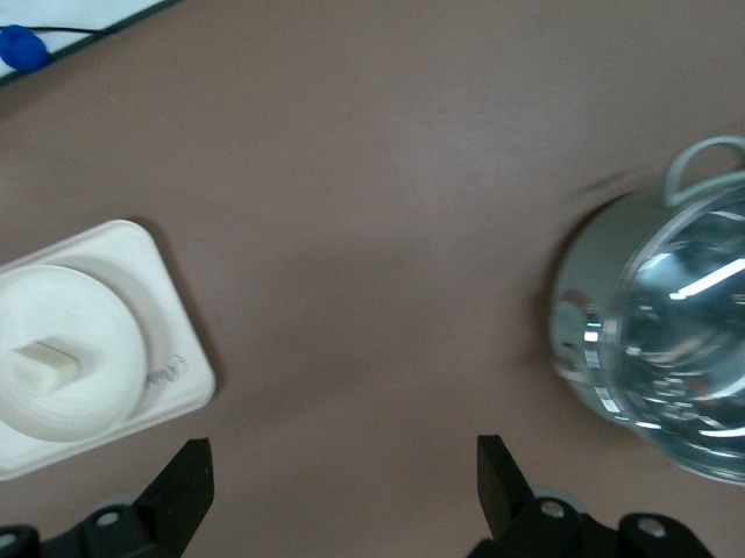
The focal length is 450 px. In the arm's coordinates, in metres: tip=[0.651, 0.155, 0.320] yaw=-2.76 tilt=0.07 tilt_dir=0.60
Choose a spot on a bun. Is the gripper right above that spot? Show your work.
Bun: pixel (45, 360)
Where the gripper would land: (381, 297)
Error right in the image ≈ -0.343 m
Error up in the image ≈ -0.056 m
Image right, in the arm's axes = (cos(yaw), sin(yaw)) = (cos(-2.76), sin(-2.76)) = (-0.928, -0.372)
Image up, in the arm's axes = (-sin(yaw), cos(yaw)) = (0.372, -0.928)
Move = error right · image right + error up · image up = -0.343 · (-0.928, -0.372) + (-0.056) · (0.372, -0.928) = (0.297, 0.180) m
Target = tip + move = (0.651, 0.155) + (0.297, 0.180) = (0.948, 0.335) m
Length of the move = √(0.297² + 0.180²) = 0.347 m
Lined up (within 0.02 m)? 0.347 ≥ 0.02, so no
